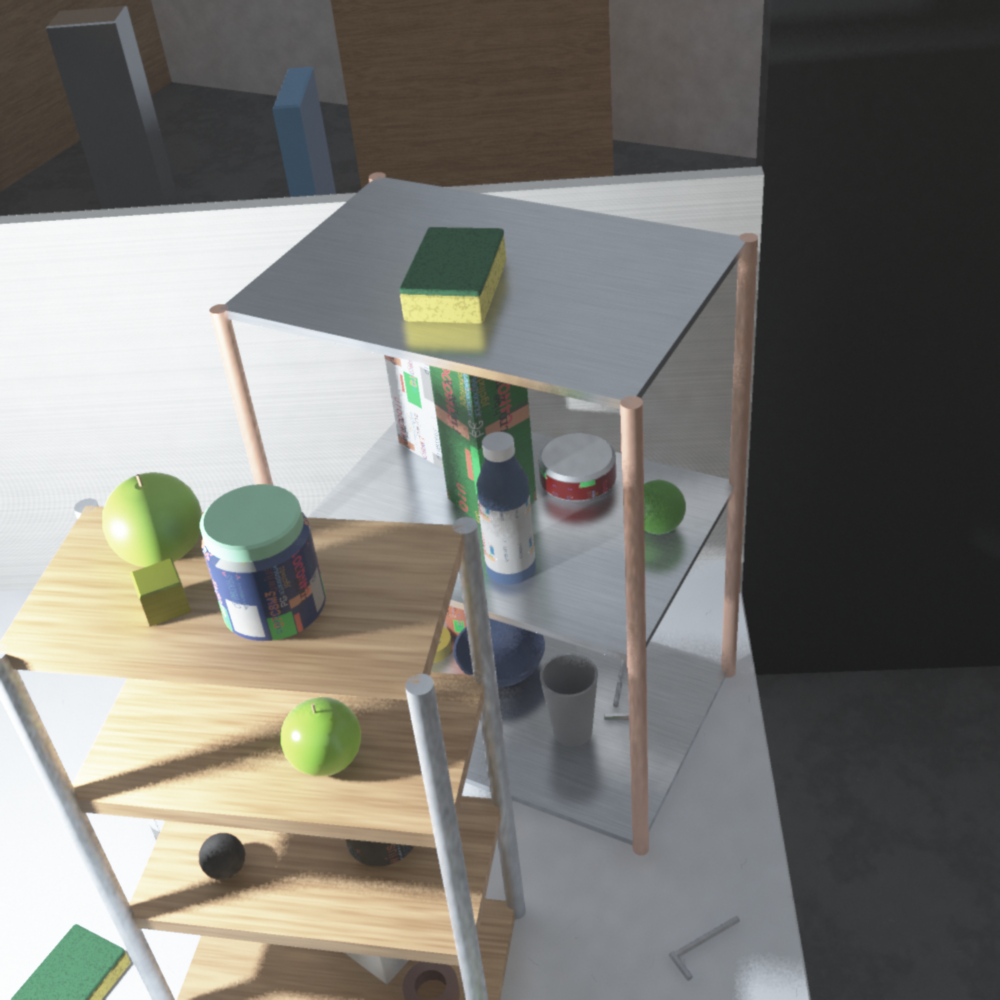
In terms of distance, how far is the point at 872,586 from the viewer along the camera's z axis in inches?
90.22

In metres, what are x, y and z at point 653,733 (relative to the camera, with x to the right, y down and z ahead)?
(0.182, 0.277, 1.523)

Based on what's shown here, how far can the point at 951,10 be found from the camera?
1.636m

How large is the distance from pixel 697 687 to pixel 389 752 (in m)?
0.600

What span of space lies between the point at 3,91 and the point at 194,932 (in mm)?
3843

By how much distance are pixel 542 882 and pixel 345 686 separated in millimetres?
582

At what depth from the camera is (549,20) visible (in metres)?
3.188

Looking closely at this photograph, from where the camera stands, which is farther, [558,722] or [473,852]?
[558,722]

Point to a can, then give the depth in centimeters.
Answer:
[577,467], 138.7 centimeters

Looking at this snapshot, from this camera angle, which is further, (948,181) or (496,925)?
(948,181)

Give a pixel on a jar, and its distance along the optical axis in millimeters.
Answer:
[262, 562], 884 millimeters

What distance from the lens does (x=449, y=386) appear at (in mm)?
1289

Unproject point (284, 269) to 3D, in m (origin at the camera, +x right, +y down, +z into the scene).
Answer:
(-0.207, -0.222, 1.236)

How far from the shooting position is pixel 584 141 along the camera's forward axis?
3391mm

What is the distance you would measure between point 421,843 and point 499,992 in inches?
13.81

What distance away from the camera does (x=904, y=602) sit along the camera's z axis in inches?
91.16

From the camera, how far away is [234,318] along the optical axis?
1.187 metres

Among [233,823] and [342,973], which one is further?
[342,973]

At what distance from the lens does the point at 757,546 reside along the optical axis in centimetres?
223.7
